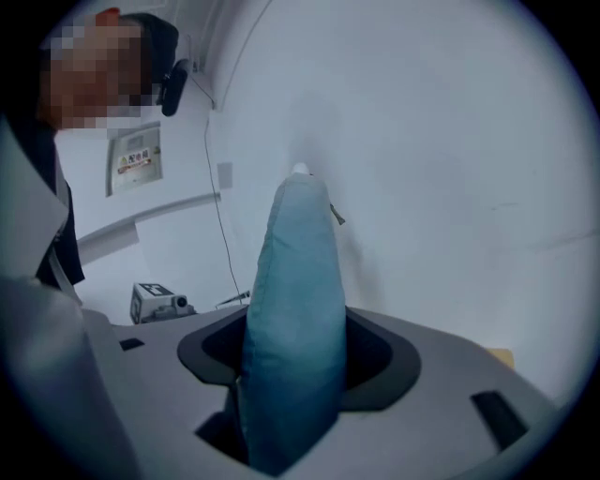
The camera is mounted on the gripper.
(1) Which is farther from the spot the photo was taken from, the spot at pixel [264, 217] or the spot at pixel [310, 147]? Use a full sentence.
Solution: For the spot at pixel [264, 217] versus the spot at pixel [310, 147], the deeper object is the spot at pixel [264, 217].
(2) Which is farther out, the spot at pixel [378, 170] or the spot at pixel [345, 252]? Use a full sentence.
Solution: Of the spot at pixel [378, 170] and the spot at pixel [345, 252], the one sitting further away is the spot at pixel [345, 252].
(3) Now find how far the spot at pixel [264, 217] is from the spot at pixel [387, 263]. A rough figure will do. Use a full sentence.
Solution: As the crow flies, the spot at pixel [387, 263] to the spot at pixel [264, 217] is 565 millimeters.
